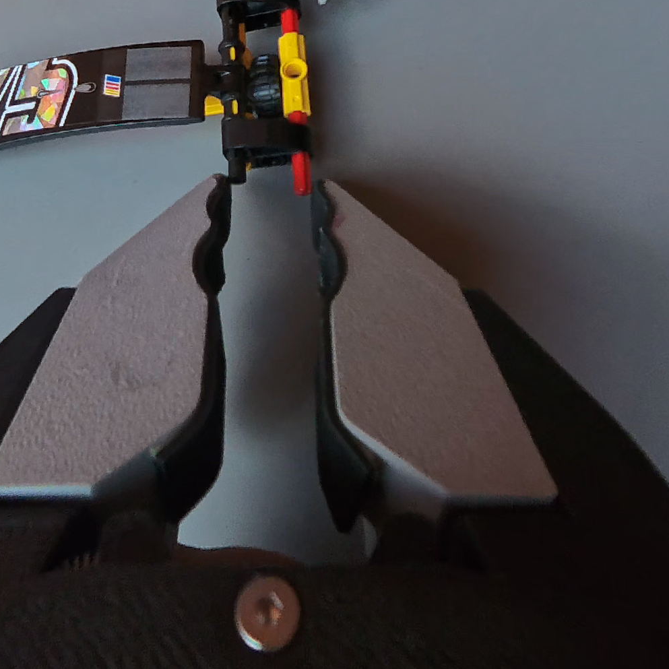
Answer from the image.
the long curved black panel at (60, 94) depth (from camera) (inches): 5.2
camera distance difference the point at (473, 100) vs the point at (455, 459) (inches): 3.4
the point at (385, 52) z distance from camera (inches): 6.3
